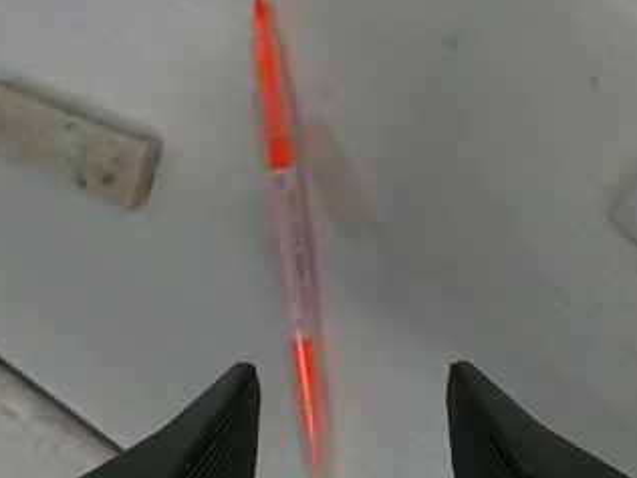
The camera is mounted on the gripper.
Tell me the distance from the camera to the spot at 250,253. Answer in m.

0.230 m

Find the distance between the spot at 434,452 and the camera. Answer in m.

0.230 m

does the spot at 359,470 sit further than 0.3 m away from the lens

No

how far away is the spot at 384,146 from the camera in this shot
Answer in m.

0.213 m

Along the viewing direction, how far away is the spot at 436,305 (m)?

0.219 m

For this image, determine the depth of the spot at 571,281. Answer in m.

0.208 m

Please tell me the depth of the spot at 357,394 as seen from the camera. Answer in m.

0.232 m

